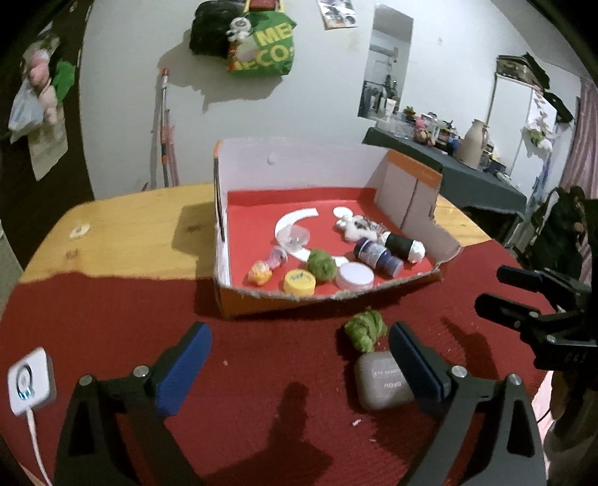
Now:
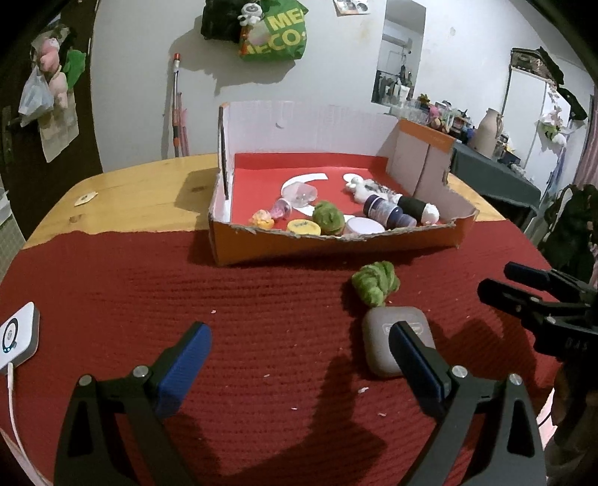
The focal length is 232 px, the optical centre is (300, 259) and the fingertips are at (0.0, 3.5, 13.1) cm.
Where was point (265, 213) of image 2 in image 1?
[263, 265]
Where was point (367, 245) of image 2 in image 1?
[358, 299]
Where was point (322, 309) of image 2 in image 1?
[320, 355]
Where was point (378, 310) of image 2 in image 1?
[368, 355]
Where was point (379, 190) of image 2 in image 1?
[368, 227]
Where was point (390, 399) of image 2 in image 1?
[380, 428]
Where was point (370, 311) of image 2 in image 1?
[361, 357]
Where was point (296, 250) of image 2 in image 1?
[295, 306]
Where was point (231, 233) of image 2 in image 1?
[237, 297]
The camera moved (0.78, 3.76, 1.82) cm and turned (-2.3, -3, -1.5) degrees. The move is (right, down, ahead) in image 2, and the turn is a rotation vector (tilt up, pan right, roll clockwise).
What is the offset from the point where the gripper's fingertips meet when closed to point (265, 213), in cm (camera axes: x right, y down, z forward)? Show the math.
Same point in image 1: (263, 265)
Lens distortion: small
Without the rotation = (263, 265) rotated by (2.3, 3, 1.5) degrees = (275, 255)
Shift in y = 255 - 213 = 42 px
Pixels from centre = 255 - 259 = -4 px
Depth = (focal length * move down - pixels from centre * move ahead) / shift = (232 * 3.76 - (-4) * 1.82) / 42 = (872.32 - (-7.28)) / 42 = 879.6 / 42 = 20.9 cm
Right of the camera: about -3.3 cm
Down from the camera: about -4.2 cm
From the fingertips = (right, down, depth) - fingertips = (-3.3, -4.2, 20.9) - (0.0, 3.5, 13.1) = (-3.3, -7.7, 7.8) cm
Between the fingers? no
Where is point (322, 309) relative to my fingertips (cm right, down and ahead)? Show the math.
Same point in image 1: (320, 355)
Lens distortion: too large to triangulate
Depth by eye: about 16.6 cm
Right of the camera = (x - centre x) * depth / focal length = (322 - 300) * 16.6 / 232 = 1.6 cm
Down from the camera = (y - centre y) * depth / focal length = (309 - 259) * 16.6 / 232 = 3.6 cm
From the fingertips = (right, down, depth) - fingertips = (1.6, 3.6, 16.6) - (0.0, 3.5, 13.1) = (1.6, 0.1, 3.5) cm
Between the fingers? no
